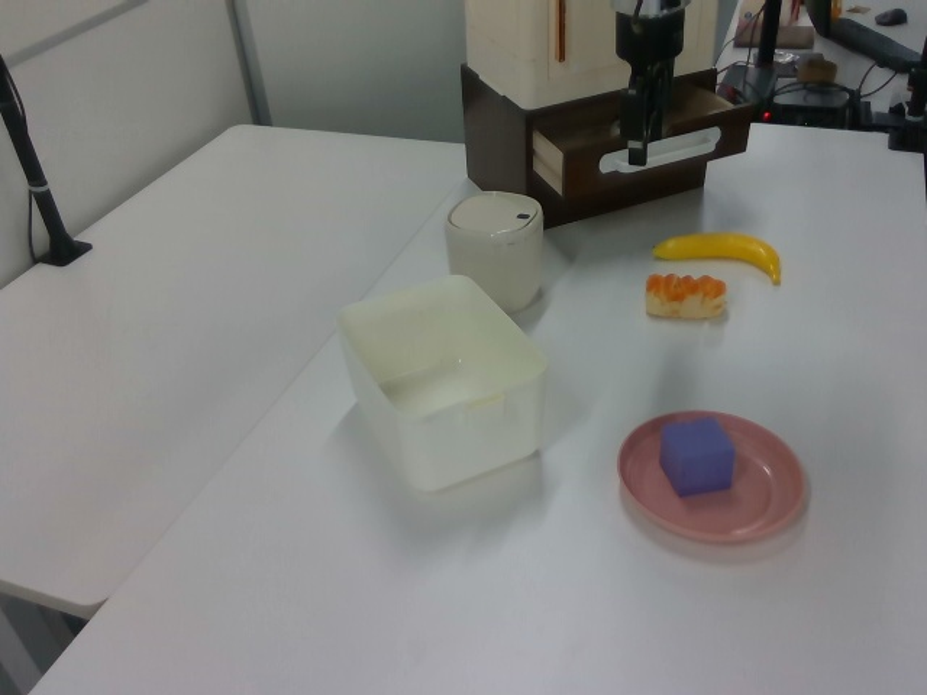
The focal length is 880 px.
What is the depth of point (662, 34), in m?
0.959
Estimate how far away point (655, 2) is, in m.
0.931
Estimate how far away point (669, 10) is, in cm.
93.9
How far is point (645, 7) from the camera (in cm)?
93.7
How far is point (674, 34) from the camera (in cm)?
96.6
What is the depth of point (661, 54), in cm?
97.4
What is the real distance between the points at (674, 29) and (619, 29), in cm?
6.1
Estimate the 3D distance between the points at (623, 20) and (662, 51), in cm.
5.5
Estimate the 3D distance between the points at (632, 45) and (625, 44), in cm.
1.0
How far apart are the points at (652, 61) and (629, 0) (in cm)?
7.2
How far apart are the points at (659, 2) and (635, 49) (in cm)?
6.0
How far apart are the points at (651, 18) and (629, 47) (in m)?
0.039
